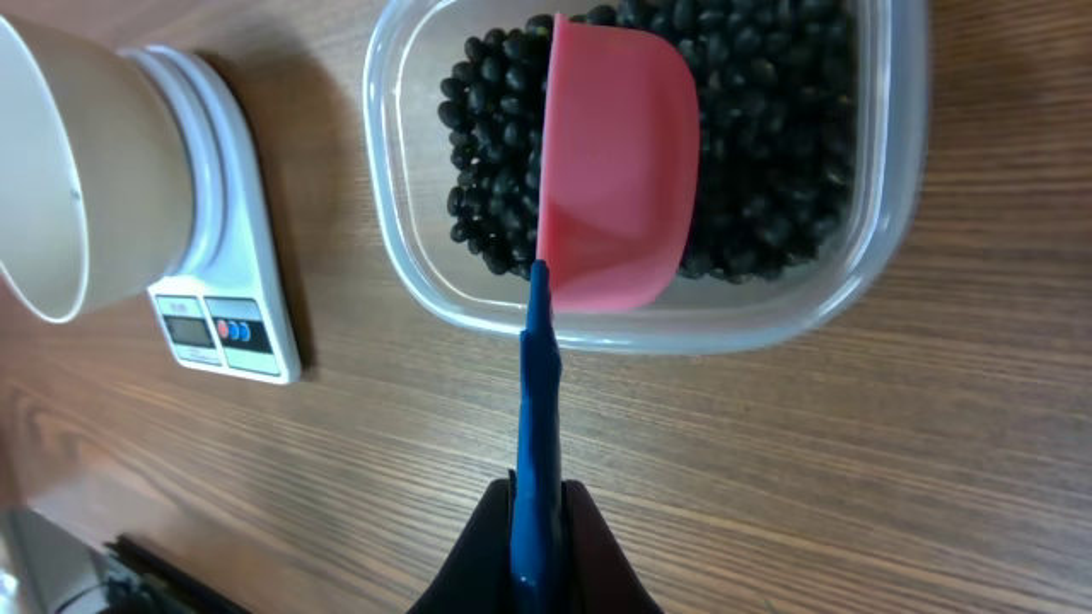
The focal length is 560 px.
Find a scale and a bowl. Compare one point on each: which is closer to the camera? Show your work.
Scale: at (217, 299), depth ≈ 37.2 cm
Bowl: at (710, 316), depth ≈ 14.9 cm
Depths: 14.9 < 37.2
Answer: bowl
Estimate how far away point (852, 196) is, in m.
0.15
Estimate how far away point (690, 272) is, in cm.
17.8
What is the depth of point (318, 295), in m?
0.35
